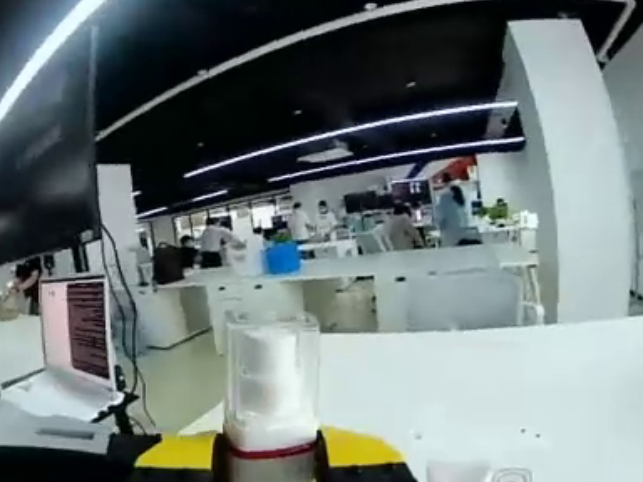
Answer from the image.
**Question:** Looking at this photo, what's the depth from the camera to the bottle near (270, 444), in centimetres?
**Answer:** 9.3 centimetres

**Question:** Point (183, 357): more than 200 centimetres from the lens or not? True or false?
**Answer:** True

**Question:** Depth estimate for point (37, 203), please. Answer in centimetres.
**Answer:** 45.9 centimetres

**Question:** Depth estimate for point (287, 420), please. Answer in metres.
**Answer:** 0.096 metres

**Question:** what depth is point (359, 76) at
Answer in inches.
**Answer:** 138.5 inches

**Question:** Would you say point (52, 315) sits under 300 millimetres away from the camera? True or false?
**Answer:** False

